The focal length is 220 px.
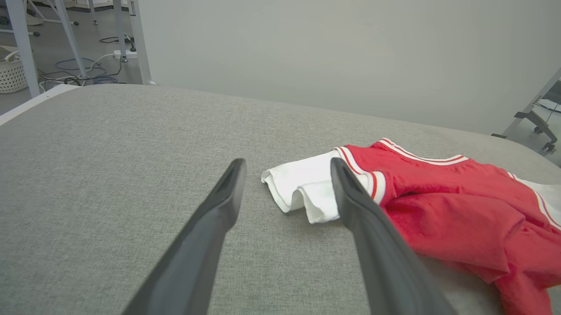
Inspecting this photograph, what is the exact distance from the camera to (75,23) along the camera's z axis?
1.785m

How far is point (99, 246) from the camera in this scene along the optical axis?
162mm

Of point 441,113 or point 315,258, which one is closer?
point 315,258

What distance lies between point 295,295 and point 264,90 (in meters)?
0.570

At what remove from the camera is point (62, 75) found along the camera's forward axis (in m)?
1.061

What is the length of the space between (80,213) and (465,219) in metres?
0.327

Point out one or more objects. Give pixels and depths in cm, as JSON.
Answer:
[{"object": "pale wall", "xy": [350, 52], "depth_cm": 56.8}, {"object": "garment", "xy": [460, 201], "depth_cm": 18.5}]

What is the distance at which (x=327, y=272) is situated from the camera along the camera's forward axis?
0.177 metres

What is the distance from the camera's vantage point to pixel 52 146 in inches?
9.17

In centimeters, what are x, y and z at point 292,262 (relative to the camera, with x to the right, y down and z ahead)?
(1.1, 9.5, 17.8)

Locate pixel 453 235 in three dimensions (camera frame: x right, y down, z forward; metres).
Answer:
(0.142, 0.070, 0.169)

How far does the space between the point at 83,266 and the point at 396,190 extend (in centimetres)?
26.4

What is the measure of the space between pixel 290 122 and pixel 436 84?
0.527 metres

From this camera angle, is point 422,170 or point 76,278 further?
point 422,170

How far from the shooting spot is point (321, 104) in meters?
0.665

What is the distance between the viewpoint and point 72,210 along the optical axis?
0.586ft

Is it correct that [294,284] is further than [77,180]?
No

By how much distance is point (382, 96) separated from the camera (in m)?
0.640
